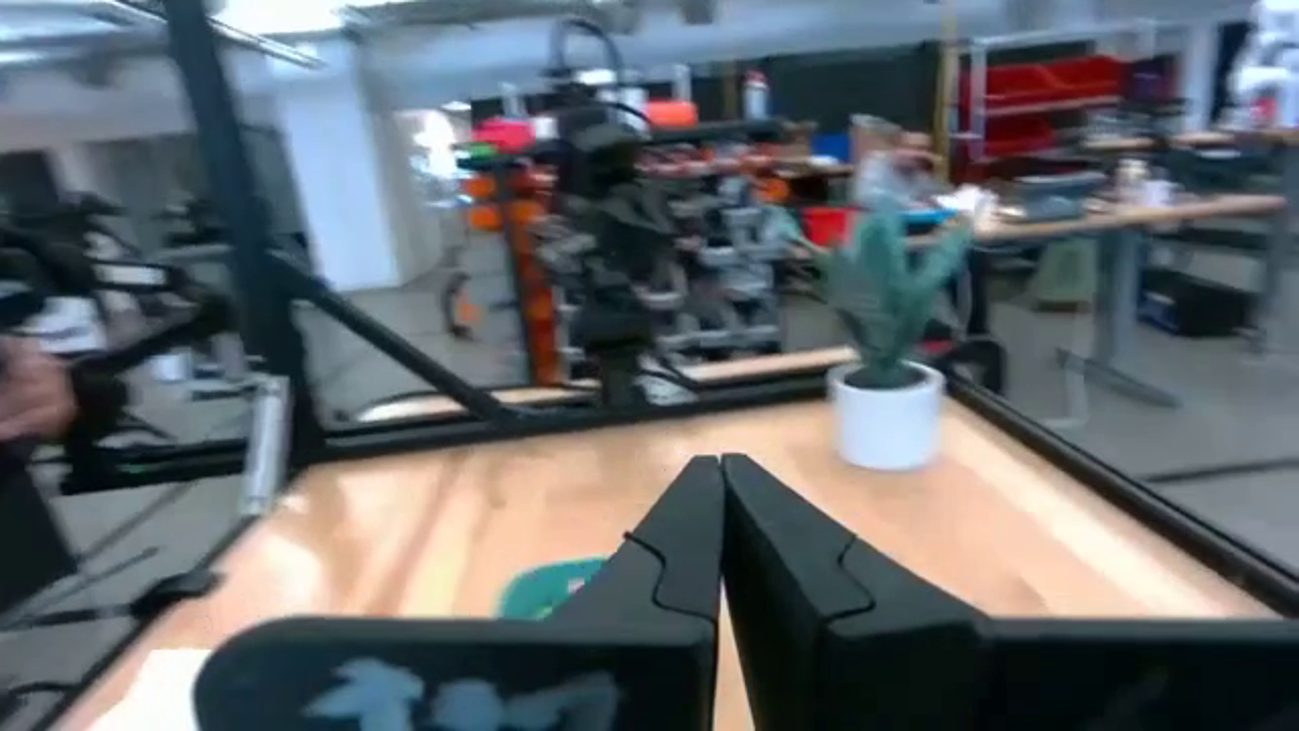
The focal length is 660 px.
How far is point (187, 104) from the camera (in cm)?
62.1
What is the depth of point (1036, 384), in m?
2.75
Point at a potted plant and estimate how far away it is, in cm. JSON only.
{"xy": [881, 277], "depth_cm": 54.2}
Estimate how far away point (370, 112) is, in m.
4.57
